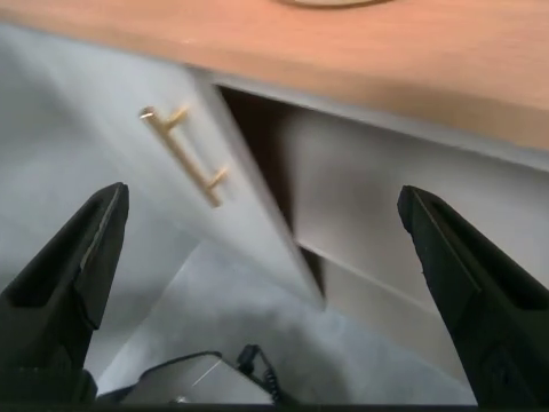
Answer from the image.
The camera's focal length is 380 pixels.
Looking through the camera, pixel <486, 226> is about 47.3 centimetres away.
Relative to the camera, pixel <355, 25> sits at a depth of 14.5 centimetres.
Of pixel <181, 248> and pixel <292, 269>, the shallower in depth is pixel <292, 269>.
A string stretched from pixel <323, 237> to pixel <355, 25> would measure 39.2 centimetres.
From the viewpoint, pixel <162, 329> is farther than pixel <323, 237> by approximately 43.7 centimetres.
